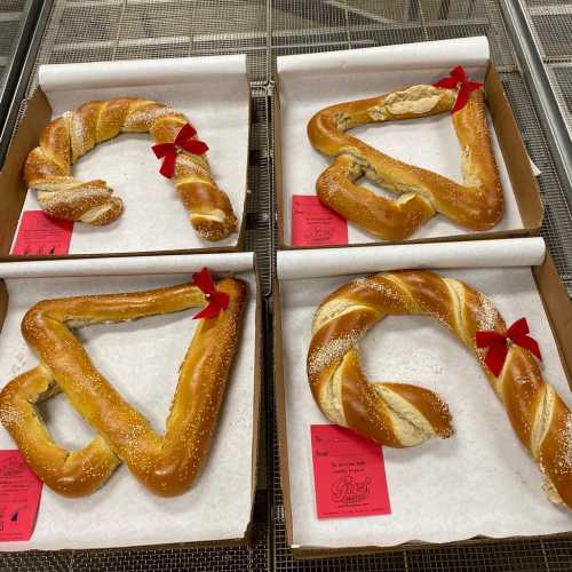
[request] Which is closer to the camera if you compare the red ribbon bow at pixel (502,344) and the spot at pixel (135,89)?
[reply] The red ribbon bow at pixel (502,344).
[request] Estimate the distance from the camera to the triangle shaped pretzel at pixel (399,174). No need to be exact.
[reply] 115 centimetres.
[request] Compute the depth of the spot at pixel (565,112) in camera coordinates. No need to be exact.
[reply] 120 centimetres.
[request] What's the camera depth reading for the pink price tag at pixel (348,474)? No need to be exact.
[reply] 99 centimetres.
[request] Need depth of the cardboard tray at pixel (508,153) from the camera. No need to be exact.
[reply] 120 centimetres.
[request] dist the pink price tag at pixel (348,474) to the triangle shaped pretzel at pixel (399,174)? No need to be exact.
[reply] 45 centimetres.
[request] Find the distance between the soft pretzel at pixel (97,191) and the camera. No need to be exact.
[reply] 117 centimetres.
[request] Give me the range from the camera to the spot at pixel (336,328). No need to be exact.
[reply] 104 centimetres.
